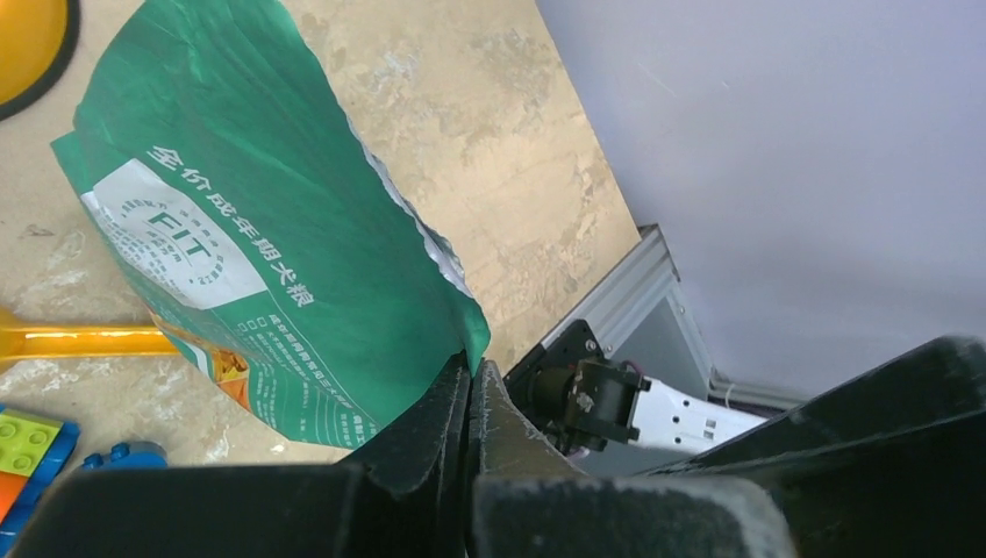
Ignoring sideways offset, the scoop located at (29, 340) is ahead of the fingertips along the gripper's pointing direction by 11.6 centimeters.
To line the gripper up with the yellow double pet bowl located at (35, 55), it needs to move 30.9 centimeters left.
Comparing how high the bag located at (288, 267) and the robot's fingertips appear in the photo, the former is higher.
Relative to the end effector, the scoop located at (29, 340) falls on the left.
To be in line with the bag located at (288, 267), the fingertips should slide 5.8 centimeters left.
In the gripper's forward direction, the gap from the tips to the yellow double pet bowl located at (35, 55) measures 26.2 centimeters.
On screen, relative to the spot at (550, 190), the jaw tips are lower.
